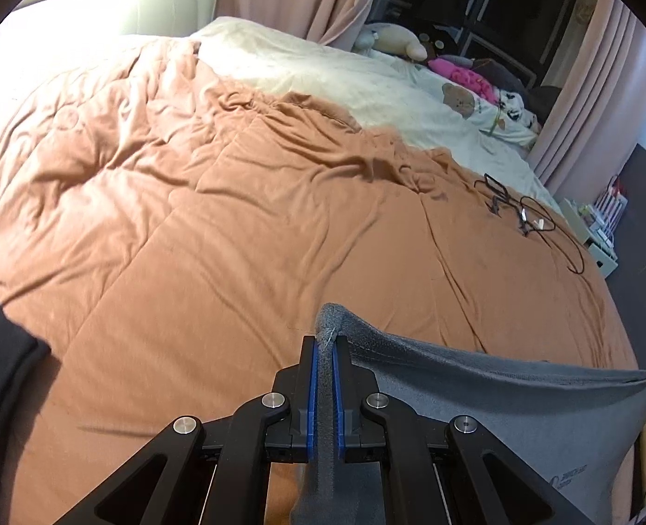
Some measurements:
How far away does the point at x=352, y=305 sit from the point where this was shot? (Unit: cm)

32.4 cm

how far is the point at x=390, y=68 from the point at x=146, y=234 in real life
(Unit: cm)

102.6 cm

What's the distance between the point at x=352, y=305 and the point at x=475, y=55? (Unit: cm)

230.8 cm

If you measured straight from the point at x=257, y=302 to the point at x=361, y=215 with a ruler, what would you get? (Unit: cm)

22.1 cm

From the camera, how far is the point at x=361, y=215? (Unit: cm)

43.1 cm

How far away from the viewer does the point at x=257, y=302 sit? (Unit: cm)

29.2 cm

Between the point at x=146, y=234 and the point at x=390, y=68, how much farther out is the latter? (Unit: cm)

57.0 cm

